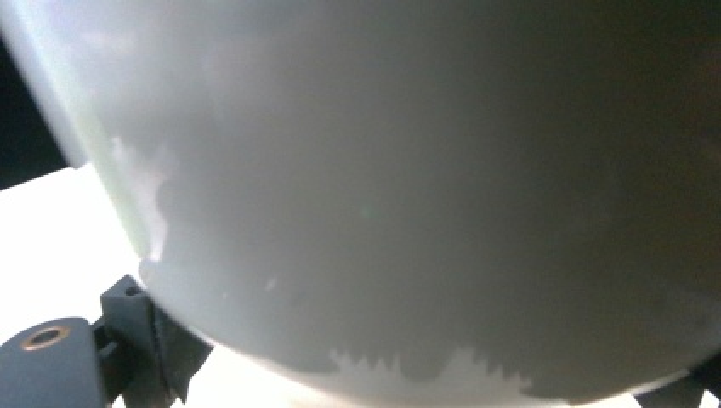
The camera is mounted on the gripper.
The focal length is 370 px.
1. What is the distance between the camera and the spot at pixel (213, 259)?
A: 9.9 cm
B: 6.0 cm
B
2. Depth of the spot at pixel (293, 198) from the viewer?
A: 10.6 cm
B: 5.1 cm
B
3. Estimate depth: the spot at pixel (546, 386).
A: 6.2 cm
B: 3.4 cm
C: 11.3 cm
A
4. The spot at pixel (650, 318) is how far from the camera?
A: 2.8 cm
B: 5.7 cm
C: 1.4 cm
B
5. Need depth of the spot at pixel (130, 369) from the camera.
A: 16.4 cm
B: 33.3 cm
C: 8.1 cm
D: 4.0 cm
C
